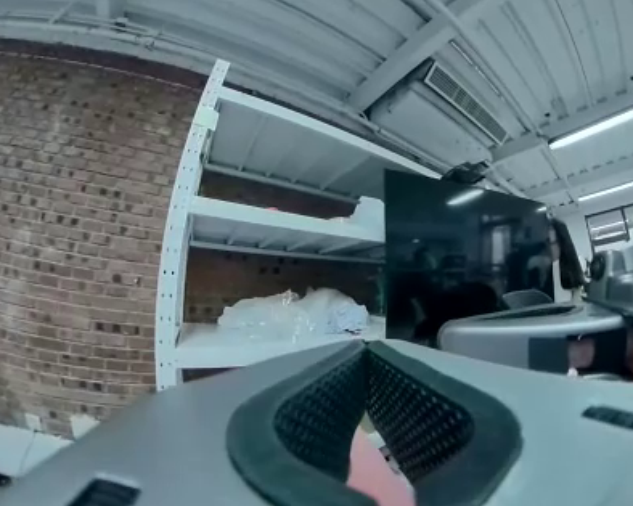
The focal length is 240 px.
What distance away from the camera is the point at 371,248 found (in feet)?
4.67

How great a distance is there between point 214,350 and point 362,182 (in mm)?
1178

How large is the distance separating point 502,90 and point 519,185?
270.9 centimetres

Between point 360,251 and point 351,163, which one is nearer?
point 351,163

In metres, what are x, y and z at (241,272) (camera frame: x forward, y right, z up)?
(1.344, -0.409, -0.108)

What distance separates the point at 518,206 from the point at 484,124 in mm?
1106

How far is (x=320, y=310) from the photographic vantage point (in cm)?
109.0

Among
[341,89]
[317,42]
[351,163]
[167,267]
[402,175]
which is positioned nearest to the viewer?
[167,267]

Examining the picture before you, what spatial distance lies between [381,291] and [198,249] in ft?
3.54

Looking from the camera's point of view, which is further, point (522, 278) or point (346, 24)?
point (346, 24)

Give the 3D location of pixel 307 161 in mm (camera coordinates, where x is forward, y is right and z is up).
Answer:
(1198, -55, 468)

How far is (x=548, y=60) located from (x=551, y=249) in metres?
1.60

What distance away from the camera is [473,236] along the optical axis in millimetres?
976

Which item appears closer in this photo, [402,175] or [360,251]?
[402,175]

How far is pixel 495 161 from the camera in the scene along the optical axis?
92.64 inches

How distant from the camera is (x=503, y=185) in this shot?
2552mm

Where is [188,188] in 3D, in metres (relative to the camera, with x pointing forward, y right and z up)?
(0.668, -0.374, 0.176)

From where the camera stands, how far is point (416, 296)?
899 millimetres

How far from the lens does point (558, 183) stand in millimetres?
2796

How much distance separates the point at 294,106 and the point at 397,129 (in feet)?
2.94

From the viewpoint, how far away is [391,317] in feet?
2.87

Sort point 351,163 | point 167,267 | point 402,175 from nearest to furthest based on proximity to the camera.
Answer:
point 167,267 → point 402,175 → point 351,163

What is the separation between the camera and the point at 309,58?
1531 mm
